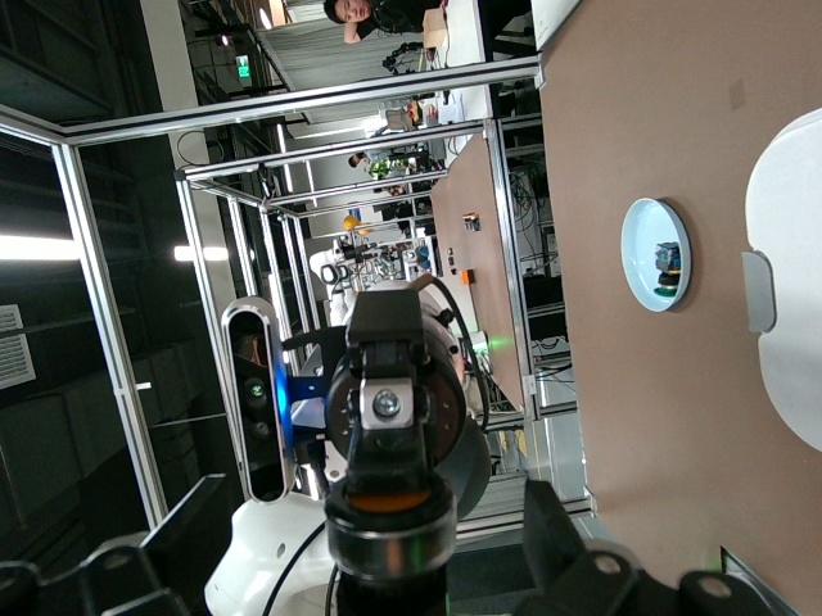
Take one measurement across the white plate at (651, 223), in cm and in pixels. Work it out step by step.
Physical size ≈ 17.6 cm
Opposite edges: (656, 200), (656, 311)
Size in pixels = 311 − 200 = 111 px
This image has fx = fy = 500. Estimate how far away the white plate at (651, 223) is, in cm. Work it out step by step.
Distance from the camera = focal length × physical size / size in pixels = 500 × 17.6 / 111 = 79.3 cm
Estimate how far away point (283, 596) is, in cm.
49.2
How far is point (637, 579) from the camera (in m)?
0.100
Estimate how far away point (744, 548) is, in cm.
69.6
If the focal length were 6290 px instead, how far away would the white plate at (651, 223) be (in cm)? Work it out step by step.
Distance from the camera = focal length × physical size / size in pixels = 6290 × 17.6 / 111 = 997.3 cm
